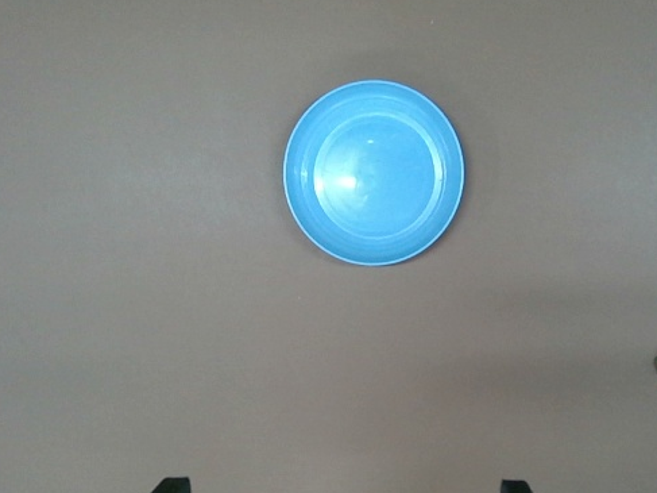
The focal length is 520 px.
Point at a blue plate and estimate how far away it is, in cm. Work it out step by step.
Pixel: (375, 158)
Endpoints: (373, 81), (373, 265)
Span in pixels = 265 − 81 = 184 px
Actual span ≈ 19.8 cm
Distance = focal length × actual span / span in pixels = 520 × 19.8 / 184 = 56.0 cm
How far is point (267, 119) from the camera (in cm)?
59.2
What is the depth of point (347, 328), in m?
0.63
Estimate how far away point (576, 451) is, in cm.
64.1
